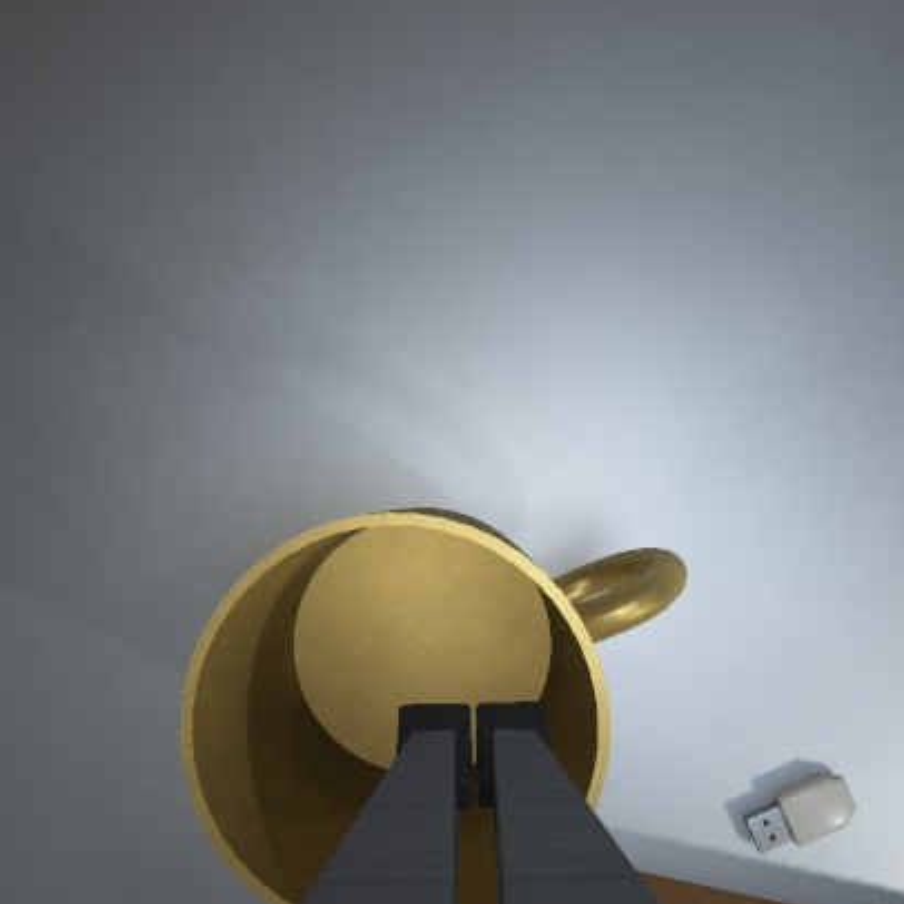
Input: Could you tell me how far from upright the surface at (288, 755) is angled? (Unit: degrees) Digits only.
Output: 0
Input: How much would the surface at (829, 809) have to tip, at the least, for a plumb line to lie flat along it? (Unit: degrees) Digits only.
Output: 88
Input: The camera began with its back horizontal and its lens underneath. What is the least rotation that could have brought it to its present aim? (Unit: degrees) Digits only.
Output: 3
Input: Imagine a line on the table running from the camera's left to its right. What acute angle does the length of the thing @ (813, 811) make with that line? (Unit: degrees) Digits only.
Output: 24
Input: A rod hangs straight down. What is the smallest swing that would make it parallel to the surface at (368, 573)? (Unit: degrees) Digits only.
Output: 90
